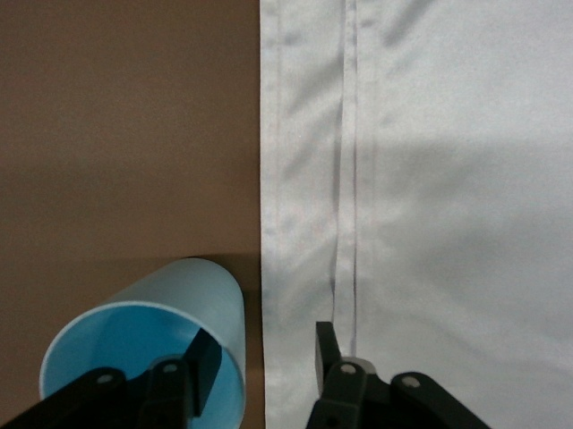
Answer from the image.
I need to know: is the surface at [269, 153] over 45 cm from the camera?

no

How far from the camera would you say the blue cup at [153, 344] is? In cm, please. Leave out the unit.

19.8

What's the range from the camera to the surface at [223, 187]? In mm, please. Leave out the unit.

197

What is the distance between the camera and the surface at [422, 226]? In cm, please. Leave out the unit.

20.1

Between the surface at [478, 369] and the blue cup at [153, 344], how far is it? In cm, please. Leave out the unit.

20.2

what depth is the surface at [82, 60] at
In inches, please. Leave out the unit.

7.2

